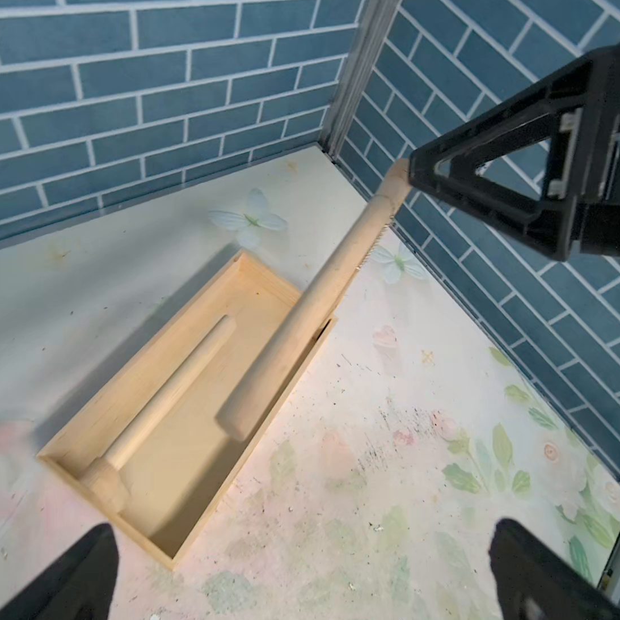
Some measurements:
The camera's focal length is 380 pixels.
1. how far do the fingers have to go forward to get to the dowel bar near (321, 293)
135 mm
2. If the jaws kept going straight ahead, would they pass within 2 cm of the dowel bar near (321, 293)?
Yep
